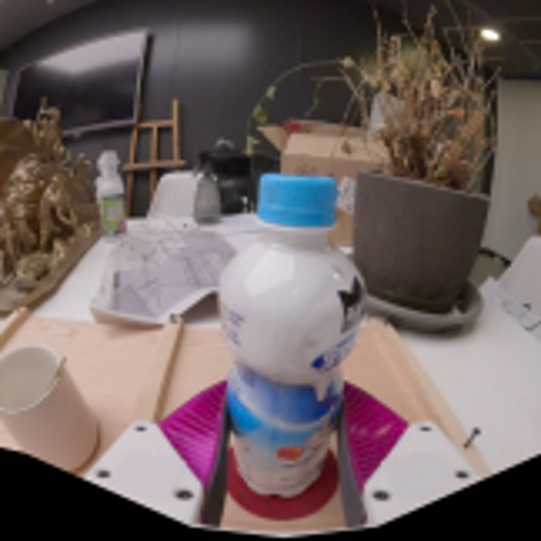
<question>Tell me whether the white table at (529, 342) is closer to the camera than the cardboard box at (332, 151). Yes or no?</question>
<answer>yes</answer>
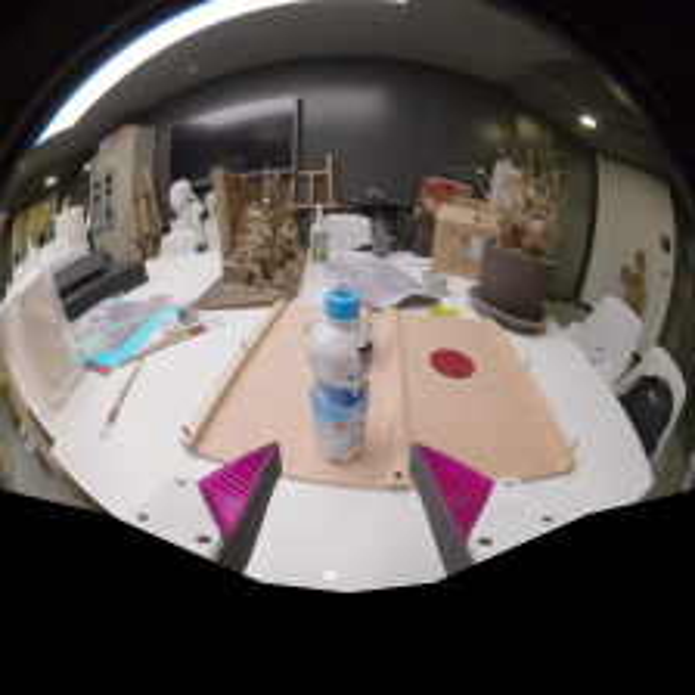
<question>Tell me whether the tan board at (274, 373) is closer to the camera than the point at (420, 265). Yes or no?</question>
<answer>yes</answer>
